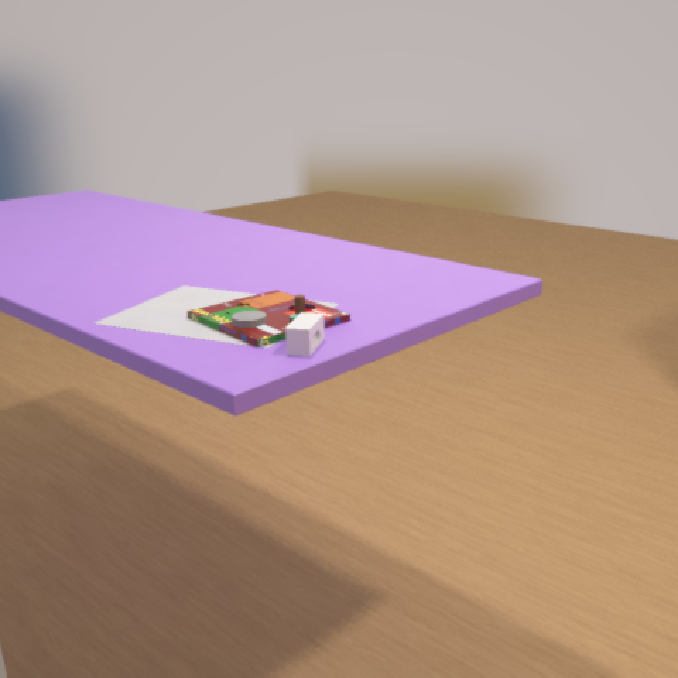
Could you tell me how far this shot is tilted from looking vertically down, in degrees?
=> 71 deg.
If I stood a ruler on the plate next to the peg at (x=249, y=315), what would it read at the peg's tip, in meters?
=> 0.010 m.
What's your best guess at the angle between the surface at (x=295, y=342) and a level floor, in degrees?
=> 90 deg.
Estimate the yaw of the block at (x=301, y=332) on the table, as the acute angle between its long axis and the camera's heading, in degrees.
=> 16 deg.
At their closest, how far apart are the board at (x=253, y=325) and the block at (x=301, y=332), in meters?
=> 0.009 m.
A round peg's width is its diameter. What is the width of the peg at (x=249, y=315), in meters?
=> 0.049 m.
